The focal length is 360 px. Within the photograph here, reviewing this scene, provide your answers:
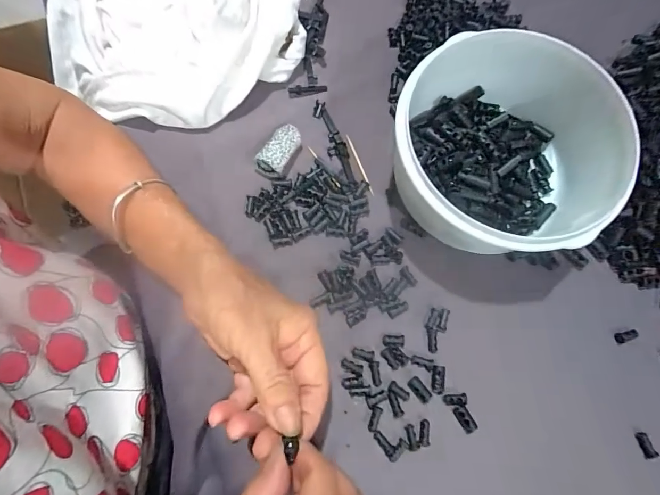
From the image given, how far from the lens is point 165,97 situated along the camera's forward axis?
0.299 metres

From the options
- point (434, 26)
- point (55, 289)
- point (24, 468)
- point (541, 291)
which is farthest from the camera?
point (434, 26)

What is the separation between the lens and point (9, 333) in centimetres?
20.3

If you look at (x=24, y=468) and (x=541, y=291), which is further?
(x=541, y=291)

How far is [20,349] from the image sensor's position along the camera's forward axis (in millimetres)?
207

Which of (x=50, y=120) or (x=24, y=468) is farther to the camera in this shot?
(x=50, y=120)

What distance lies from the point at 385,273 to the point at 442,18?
0.245 metres

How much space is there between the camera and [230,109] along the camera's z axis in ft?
1.059

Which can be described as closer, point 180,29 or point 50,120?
point 50,120

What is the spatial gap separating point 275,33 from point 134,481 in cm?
37.7

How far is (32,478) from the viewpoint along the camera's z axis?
0.626ft

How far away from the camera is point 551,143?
316 millimetres

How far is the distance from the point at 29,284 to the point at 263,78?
0.780 feet

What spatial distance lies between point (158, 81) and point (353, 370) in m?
0.281

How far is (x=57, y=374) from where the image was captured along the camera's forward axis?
0.231 metres

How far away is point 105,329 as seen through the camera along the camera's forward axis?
10.78 inches

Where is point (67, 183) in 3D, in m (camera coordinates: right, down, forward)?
(-0.185, -0.045, 0.258)

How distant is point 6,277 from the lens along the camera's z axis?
215mm

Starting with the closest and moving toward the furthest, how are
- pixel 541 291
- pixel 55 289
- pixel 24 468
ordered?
pixel 24 468, pixel 55 289, pixel 541 291

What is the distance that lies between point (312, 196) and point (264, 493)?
0.685ft

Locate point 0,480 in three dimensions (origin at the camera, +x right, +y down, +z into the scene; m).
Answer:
(-0.159, 0.112, 0.176)

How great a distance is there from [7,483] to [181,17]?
1.118 ft

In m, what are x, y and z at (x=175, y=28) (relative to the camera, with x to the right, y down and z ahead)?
(-0.133, -0.188, 0.313)
